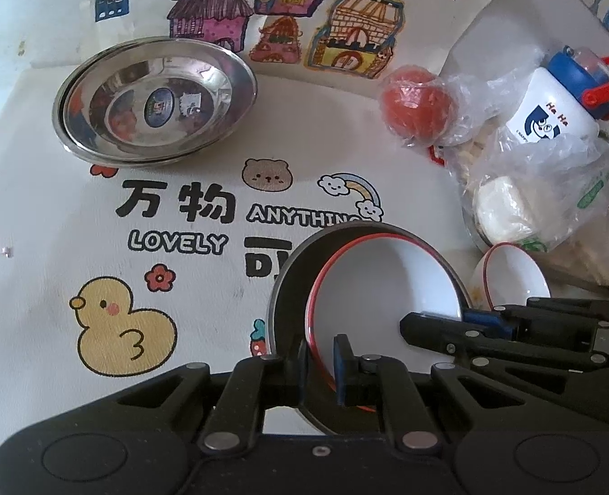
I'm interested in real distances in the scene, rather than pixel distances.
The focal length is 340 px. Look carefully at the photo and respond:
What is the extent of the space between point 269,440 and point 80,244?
196mm

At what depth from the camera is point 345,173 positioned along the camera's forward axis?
0.28 m

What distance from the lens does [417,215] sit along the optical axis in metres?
0.28

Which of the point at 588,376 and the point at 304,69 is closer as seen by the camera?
the point at 588,376

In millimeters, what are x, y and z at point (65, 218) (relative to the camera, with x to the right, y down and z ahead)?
(-167, -22, 191)

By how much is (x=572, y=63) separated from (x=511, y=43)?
0.07 meters

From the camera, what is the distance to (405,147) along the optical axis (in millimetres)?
319

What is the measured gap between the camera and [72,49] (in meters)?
0.24

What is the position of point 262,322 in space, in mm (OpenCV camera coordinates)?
(-26, 45, 201)

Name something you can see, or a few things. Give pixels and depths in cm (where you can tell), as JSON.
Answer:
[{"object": "dark bowl", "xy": [289, 299], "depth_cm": 15.7}, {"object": "red-rimmed white bowl", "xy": [386, 290], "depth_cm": 16.9}, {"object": "desk", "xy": [25, 231]}]

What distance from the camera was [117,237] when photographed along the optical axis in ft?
0.65

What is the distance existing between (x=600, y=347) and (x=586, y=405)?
0.161 ft

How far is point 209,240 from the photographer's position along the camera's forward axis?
21.6 centimetres

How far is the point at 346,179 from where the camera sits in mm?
274

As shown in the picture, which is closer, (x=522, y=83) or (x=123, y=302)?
(x=123, y=302)

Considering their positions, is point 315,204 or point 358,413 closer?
point 358,413

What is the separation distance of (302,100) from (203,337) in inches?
9.33

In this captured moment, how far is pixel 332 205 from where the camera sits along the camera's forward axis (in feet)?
0.84
